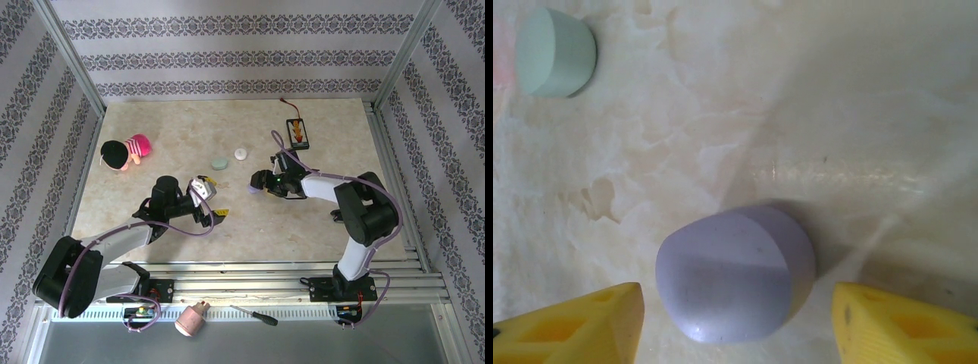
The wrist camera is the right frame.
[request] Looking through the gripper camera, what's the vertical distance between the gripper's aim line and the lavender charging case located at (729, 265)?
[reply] up: 0.6 inches
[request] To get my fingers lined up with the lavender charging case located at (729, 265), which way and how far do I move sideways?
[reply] left: 0.1 inches
